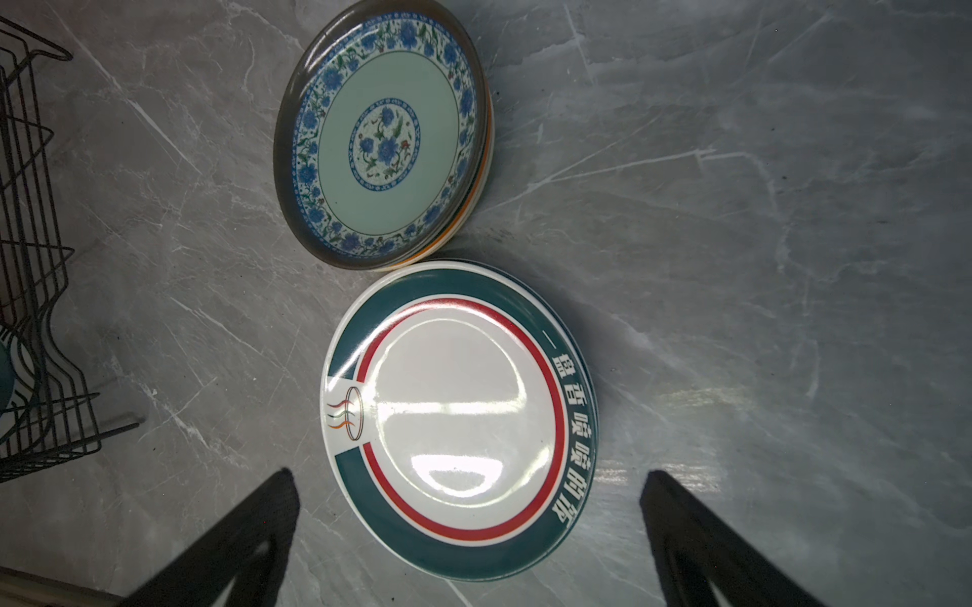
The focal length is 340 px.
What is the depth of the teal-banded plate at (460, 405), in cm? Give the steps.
Physical span ≈ 17.6 cm
Edges: (458, 261), (458, 579)
Span in pixels = 579 - 261 = 318 px
Distance = focal length · physical span / span in pixels = 340 · 17.6 / 318 = 18.8 cm
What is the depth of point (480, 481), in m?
0.201
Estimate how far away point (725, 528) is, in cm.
7.1
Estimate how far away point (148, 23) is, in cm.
33.2
